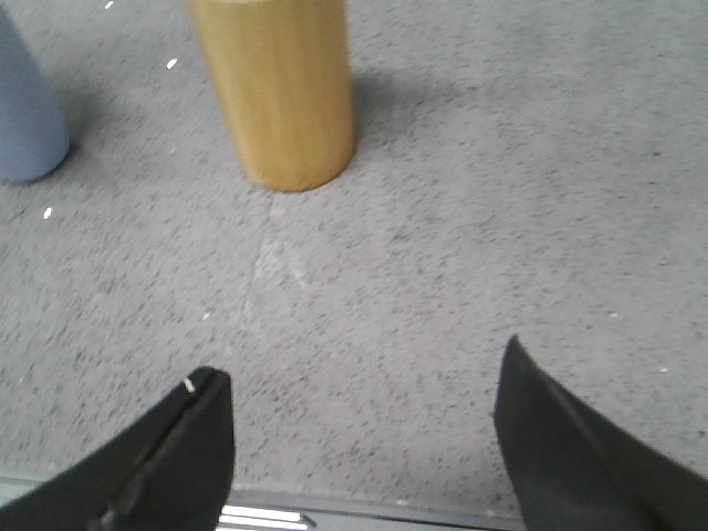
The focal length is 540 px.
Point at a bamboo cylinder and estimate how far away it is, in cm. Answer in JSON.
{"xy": [277, 54], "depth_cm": 26.3}
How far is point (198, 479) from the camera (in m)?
0.095
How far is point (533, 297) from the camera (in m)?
0.297
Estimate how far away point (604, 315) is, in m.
0.288
